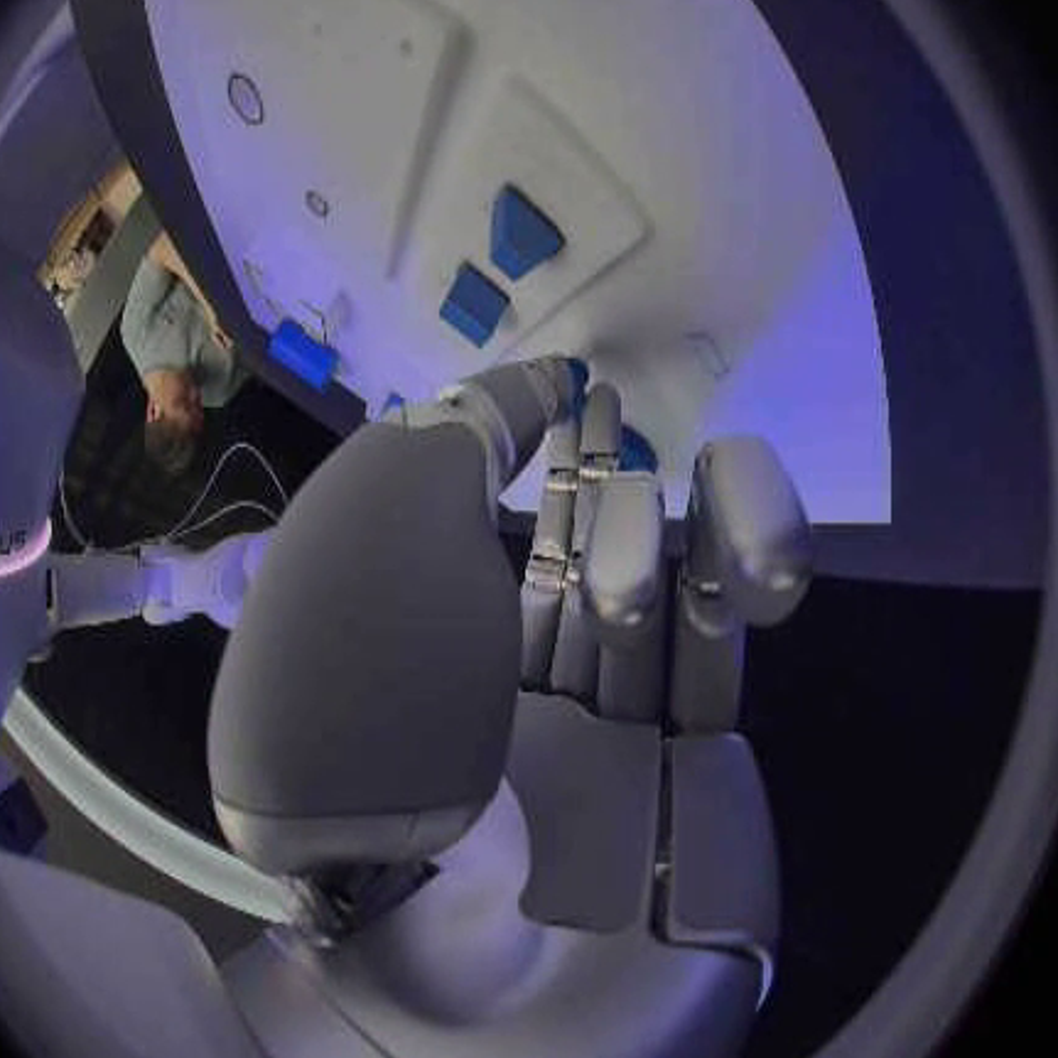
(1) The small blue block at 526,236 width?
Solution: 0.018 meters
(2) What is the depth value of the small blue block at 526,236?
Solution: 0.084 meters
